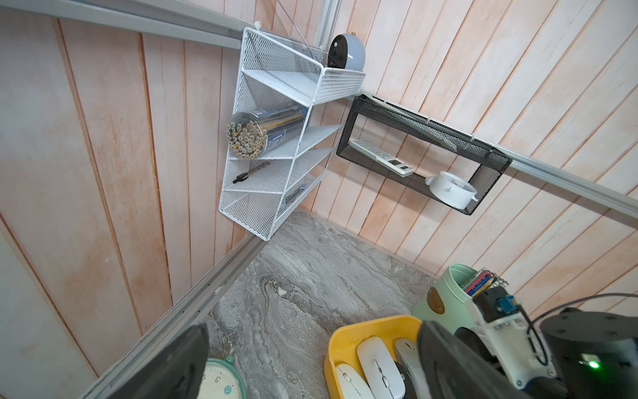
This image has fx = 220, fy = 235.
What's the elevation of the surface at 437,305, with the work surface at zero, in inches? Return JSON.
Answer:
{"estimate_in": 3.2}
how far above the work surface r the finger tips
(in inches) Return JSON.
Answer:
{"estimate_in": 13.8}
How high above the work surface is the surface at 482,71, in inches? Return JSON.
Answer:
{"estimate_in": 19.0}
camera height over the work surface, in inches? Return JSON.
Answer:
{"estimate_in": 17.4}
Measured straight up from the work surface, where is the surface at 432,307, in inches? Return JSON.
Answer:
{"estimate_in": 2.6}
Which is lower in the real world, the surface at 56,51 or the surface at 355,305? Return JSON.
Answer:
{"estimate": "surface at 355,305"}
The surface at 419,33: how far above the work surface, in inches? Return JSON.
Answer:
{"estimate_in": 20.2}
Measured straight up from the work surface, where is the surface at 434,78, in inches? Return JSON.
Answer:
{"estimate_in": 17.5}
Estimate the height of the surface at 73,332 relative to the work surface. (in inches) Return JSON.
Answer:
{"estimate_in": 3.3}
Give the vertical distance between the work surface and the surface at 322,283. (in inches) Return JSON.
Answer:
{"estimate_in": 0.0}
